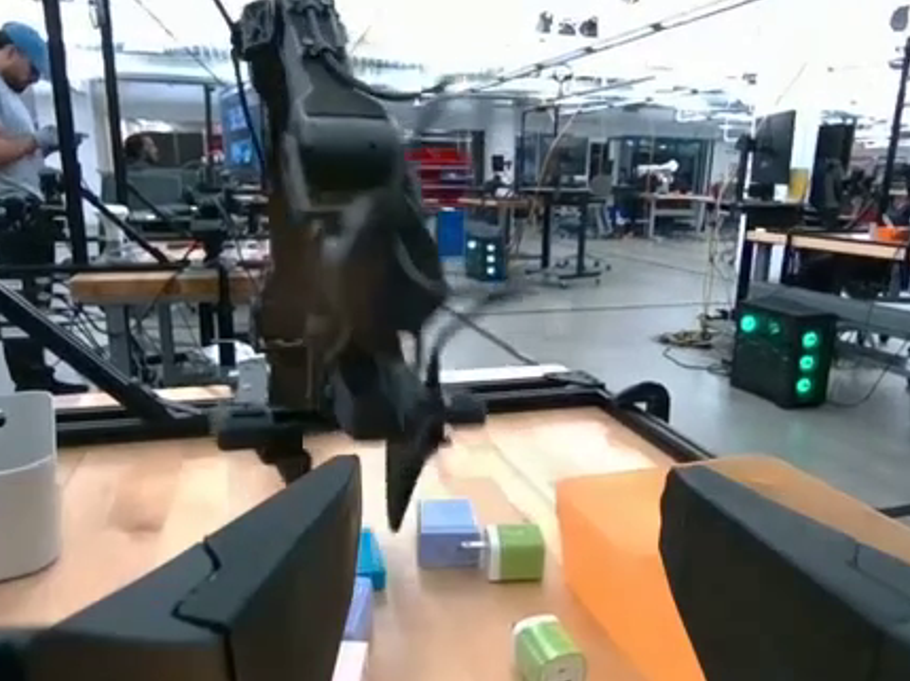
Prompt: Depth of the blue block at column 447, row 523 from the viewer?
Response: About 0.497 m from the camera.

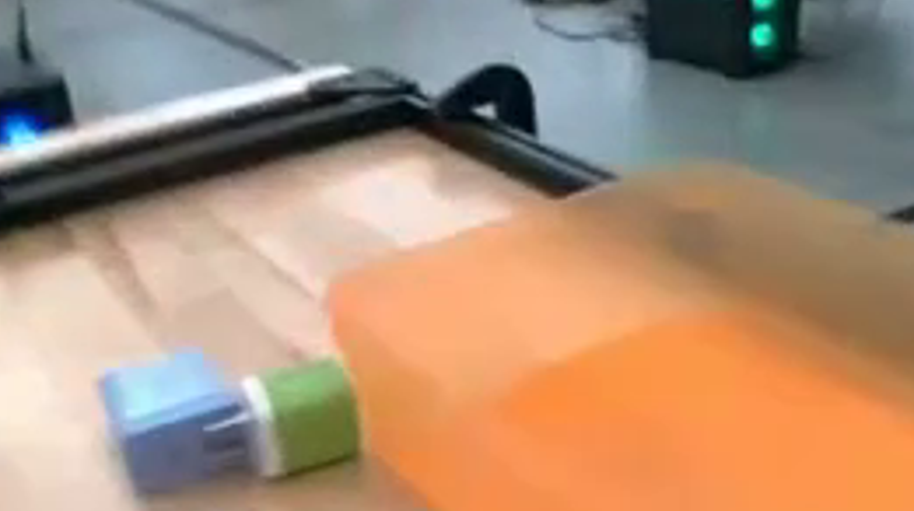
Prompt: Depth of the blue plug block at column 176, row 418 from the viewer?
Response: About 0.422 m from the camera.

